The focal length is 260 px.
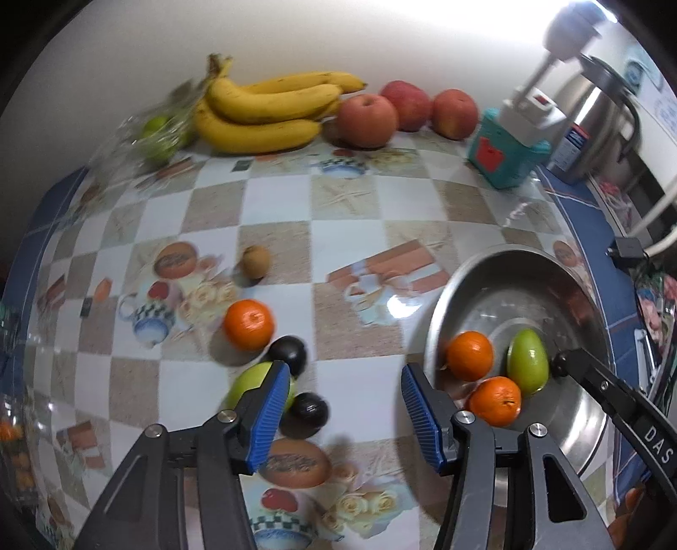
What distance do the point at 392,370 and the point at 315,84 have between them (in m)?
0.326

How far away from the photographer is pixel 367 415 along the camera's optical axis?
0.559 feet

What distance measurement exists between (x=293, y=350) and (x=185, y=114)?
1.074 feet

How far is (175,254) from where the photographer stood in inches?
8.23

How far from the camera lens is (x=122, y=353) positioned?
0.560 ft

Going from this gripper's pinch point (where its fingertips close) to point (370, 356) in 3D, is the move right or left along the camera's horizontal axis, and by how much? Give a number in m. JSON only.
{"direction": "right", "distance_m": 0.020}

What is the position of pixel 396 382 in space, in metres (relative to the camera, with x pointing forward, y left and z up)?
(0.180, -0.039, -0.062)

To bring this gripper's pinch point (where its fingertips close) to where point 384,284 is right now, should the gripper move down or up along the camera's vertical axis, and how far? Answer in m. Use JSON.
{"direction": "up", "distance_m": 0.046}

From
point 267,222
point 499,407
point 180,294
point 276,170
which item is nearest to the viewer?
point 499,407

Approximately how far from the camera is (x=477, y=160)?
27.0 cm

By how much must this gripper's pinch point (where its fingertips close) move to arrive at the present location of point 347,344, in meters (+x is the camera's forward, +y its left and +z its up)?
(0.059, -0.004, 0.000)

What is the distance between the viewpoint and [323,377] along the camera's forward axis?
18.0cm

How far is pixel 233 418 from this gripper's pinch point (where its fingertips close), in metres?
0.068

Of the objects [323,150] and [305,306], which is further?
[323,150]

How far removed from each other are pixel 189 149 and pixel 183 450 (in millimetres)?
371

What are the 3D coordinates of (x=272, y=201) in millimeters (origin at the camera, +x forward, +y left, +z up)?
(233, 68, 93)

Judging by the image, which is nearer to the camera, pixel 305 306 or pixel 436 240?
pixel 305 306

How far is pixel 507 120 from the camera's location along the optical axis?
0.601 ft

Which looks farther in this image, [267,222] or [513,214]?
[513,214]

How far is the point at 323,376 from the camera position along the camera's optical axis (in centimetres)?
18.0

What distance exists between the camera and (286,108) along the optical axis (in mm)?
224

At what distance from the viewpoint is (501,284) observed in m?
0.208

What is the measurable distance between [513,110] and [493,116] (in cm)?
4.6

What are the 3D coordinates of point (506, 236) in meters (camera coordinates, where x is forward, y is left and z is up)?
(0.237, -0.178, 0.067)

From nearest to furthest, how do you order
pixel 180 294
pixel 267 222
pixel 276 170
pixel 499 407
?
pixel 499 407, pixel 180 294, pixel 267 222, pixel 276 170

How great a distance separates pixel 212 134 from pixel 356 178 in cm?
18.4

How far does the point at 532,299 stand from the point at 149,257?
385 mm
